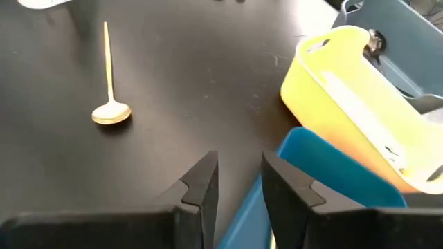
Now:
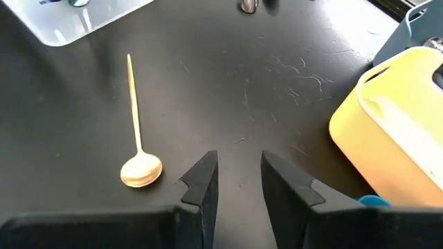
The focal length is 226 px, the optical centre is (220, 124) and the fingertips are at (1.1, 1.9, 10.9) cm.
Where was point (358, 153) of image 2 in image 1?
[306, 111]
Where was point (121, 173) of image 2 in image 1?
[92, 114]
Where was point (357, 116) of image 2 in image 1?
[303, 78]
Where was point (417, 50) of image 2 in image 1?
[346, 27]
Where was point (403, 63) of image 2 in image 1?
[337, 38]
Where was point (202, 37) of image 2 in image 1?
[175, 15]
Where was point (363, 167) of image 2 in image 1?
[310, 124]
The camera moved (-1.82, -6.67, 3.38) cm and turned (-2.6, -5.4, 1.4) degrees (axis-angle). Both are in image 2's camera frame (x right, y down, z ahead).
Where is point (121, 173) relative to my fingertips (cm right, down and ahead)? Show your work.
In image 1: (92, 114)
Lens distortion: small
Corrected for the turn = (92, 114) rotated by (2.6, 5.4, -1.4) degrees = (118, 107)
Shift in y = 107 - 173 = -66 px
Pixels from centre = 107 - 124 = -17 px
Depth = (focal length * move down - pixels from centre * move ahead) / shift = (226 * (-6.67) - (-17) * 3.38) / (-66) = (-1507.42 - (-57.46)) / (-66) = -1449.96 / (-66) = 22.0 cm
Right of the camera = (x - centre x) * depth / focal length = (121 - 220) * 22.0 / 226 = -9.6 cm
Down from the camera = (y - centre y) * depth / focal length = (173 - 124) * 22.0 / 226 = 4.8 cm
Offset = (right, down, depth) - fingertips = (-9.6, 4.8, 22.0) - (1.1, 1.9, 10.9) = (-10.7, 2.9, 11.1) cm
Would the fingertips close on that exact spot? no
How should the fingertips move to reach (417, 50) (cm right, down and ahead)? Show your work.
In image 1: (346, 27)
Lens distortion: small
Corrected for the turn = (346, 27) rotated by (2.6, 5.4, -1.4) degrees = (376, 5)
Shift in y = 5 - 50 = -45 px
Pixels from centre = 5 - 124 = -119 px
Depth = (focal length * move down - pixels from centre * move ahead) / shift = (226 * (-6.67) - (-119) * 3.38) / (-45) = (-1507.42 - (-402.22)) / (-45) = -1105.2 / (-45) = 24.6 cm
Right of the camera ~ 21.7 cm
Down from the camera ~ -8.2 cm
Offset = (right, down, depth) - fingertips = (21.7, -8.2, 24.6) - (1.1, 1.9, 10.9) = (20.6, -10.1, 13.7) cm
Would the fingertips close on that exact spot? no
